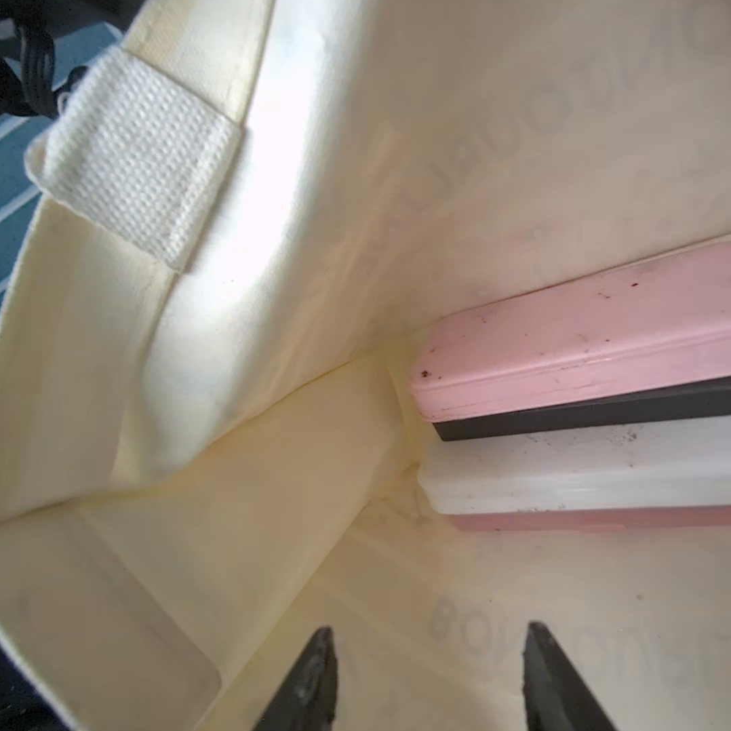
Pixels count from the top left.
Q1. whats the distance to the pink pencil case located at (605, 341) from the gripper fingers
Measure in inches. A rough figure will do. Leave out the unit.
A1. 6

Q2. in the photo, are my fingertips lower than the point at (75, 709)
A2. no

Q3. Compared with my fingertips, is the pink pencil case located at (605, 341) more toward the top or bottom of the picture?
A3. top

